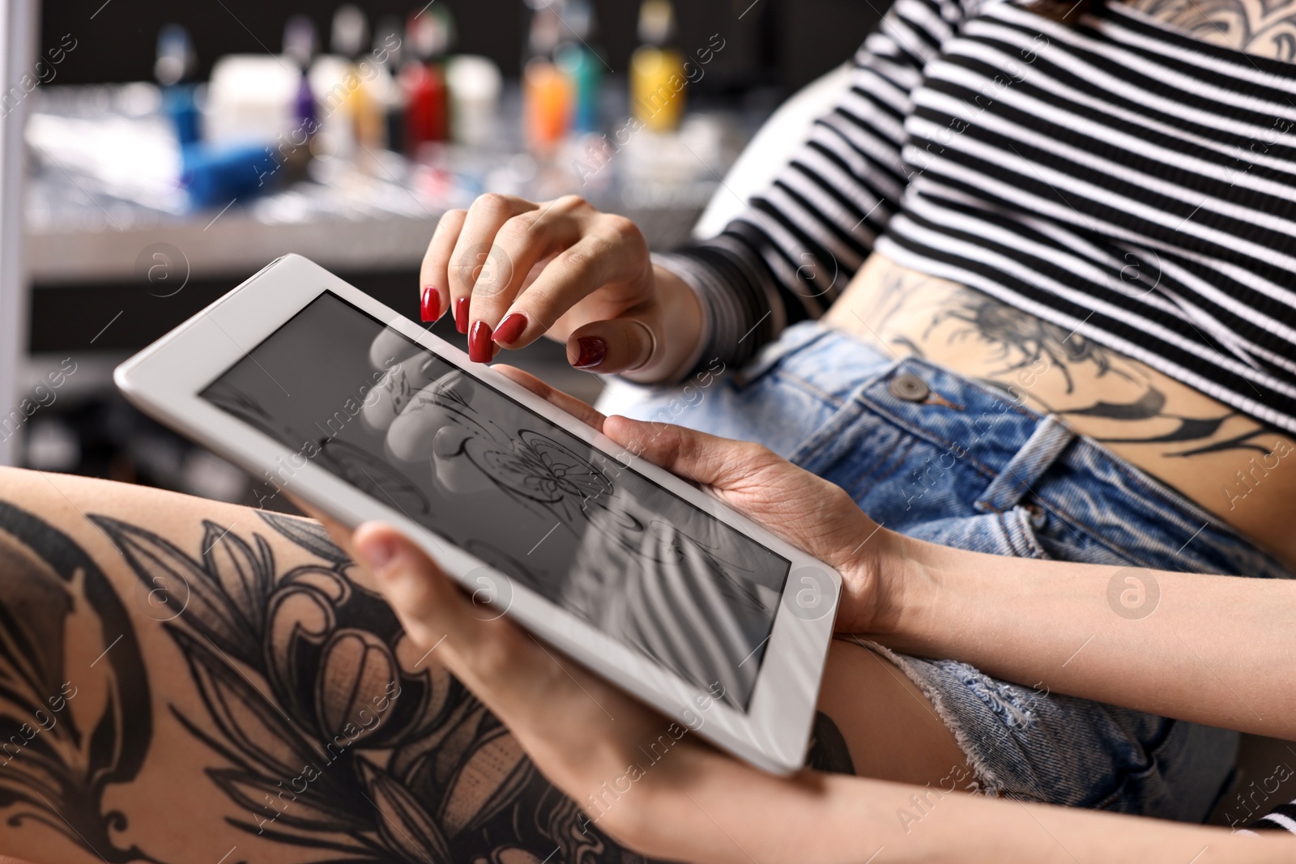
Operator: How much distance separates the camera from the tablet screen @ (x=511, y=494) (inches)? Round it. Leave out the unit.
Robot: 18
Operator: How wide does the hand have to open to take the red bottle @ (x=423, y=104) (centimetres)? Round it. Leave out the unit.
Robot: 3
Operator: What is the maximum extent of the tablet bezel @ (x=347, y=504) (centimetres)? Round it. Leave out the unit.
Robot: 22
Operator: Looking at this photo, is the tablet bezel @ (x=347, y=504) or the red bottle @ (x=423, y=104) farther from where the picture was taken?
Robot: red bottle
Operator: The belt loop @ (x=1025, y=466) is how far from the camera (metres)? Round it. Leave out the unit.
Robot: 0.55
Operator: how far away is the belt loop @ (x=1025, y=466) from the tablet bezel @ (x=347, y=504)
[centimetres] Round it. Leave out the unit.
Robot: 28
